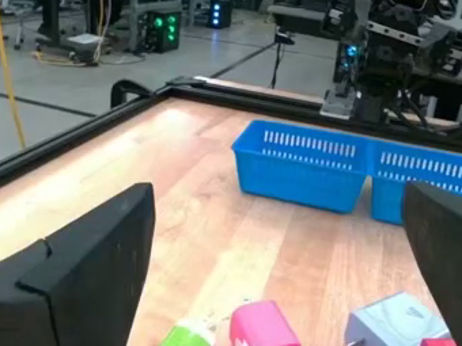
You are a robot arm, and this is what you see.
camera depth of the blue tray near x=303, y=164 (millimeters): 463
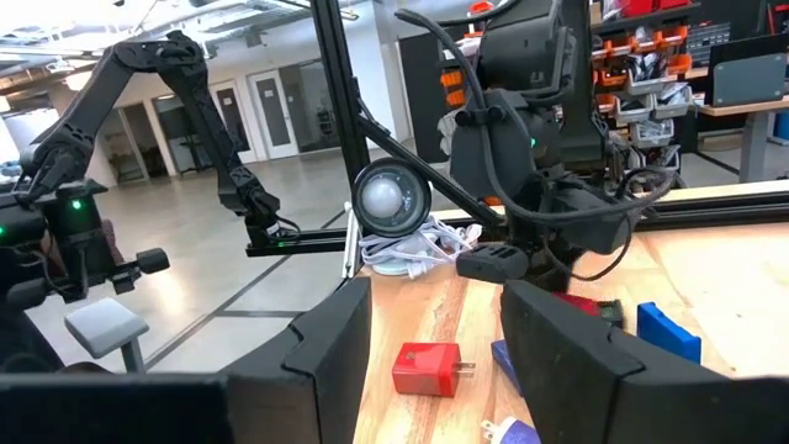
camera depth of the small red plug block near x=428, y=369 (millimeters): 358
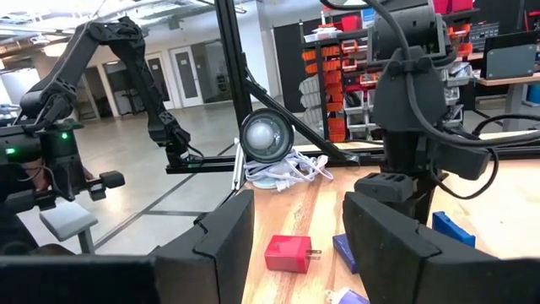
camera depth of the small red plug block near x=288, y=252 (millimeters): 360
